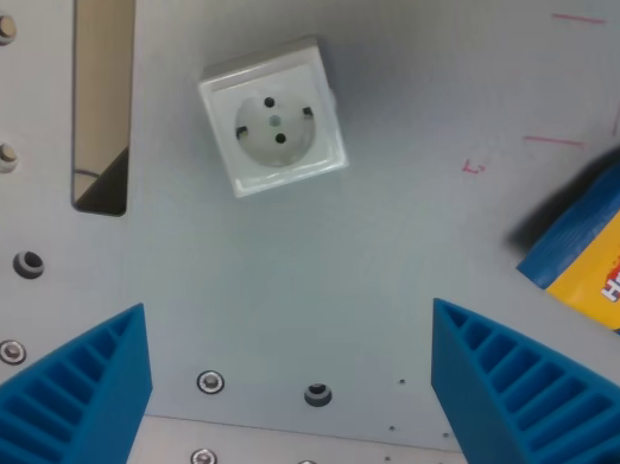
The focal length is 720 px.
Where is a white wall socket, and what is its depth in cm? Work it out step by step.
Position in the image: (270, 102)
Endpoints: (255, 55), (292, 180)
Span in the image = √((292 - 255)² + (180 - 55)²) = 130 px
Physical span ≈ 6.4 cm
Depth = focal length × physical span / span in the image = 720 × 6.4 / 130 = 35.4 cm
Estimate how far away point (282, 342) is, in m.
0.46
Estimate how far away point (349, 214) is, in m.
0.42
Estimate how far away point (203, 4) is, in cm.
37.8
